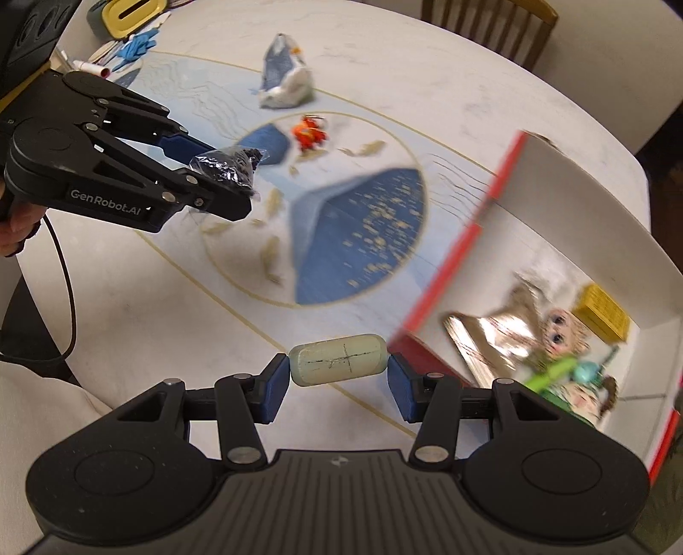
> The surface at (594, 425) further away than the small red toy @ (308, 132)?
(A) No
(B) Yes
A
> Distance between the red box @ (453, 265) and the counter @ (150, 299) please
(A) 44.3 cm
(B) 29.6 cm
B
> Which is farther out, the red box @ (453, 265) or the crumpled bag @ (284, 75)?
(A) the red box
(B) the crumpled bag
B
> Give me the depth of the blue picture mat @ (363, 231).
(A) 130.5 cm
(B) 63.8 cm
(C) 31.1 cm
C
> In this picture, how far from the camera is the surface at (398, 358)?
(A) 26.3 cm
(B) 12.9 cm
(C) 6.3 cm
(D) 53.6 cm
B
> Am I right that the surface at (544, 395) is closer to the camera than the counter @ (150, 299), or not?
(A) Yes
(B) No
A
